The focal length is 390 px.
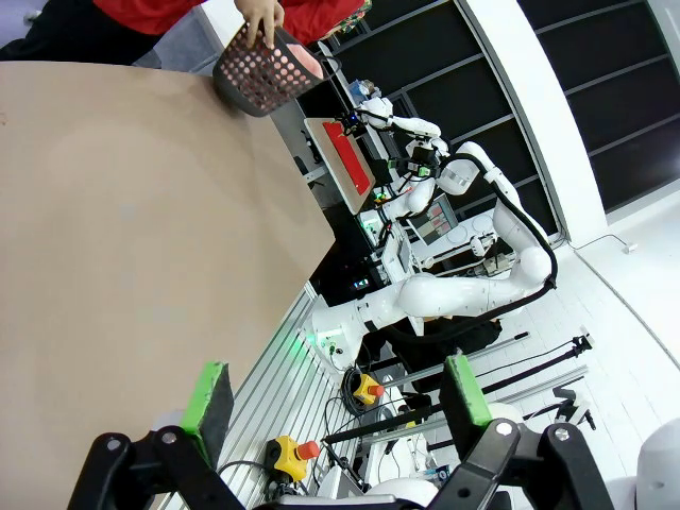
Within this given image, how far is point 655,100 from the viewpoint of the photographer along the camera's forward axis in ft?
11.549

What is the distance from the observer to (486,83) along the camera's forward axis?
422.7 centimetres

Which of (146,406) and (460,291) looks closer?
(146,406)

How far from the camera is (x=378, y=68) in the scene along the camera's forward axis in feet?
14.534

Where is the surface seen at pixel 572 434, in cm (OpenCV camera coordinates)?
(9.3, 6.9, 12.3)

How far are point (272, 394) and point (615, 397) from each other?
2794 millimetres

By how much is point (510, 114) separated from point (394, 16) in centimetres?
190.5

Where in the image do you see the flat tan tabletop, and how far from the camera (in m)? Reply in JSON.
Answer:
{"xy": [129, 213], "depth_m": 0.496}

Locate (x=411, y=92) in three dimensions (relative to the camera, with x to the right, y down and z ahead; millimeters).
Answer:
(913, -2114, 4482)

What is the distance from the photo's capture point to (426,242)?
3406 mm

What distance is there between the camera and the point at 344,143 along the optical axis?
243.2cm

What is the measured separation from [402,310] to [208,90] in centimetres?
79.0

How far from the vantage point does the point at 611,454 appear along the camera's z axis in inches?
75.36

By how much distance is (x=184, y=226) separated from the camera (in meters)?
0.606

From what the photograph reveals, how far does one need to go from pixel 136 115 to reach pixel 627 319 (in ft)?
12.888

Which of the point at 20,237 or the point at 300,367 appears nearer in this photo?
the point at 20,237

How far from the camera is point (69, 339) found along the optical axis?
0.342 m

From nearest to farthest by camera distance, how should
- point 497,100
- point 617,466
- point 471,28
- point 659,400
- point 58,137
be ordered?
point 58,137
point 617,466
point 659,400
point 471,28
point 497,100
